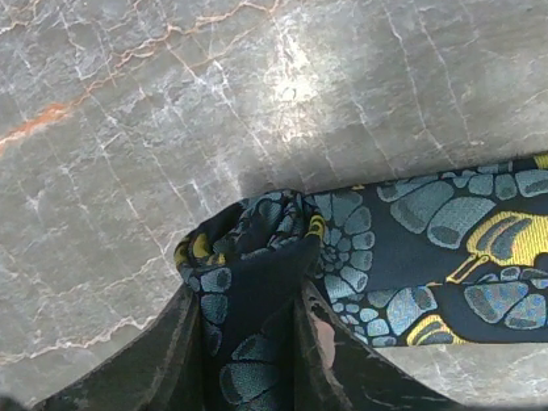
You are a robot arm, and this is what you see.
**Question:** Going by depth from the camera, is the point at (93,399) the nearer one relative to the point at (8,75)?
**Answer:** Yes.

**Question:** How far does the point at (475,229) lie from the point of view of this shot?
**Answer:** About 16.7 cm from the camera.

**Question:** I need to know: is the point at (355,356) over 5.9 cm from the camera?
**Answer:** Yes.

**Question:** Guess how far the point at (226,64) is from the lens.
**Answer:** The point at (226,64) sits about 18.1 cm away.

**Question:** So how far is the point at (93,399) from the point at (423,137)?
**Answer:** 13.0 cm or so.

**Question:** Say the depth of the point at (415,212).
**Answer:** It's 17.2 cm away.

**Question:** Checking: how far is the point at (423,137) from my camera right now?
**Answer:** The point at (423,137) sits about 17.4 cm away.

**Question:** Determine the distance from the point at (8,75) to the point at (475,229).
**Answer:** It comes to 16.5 cm.

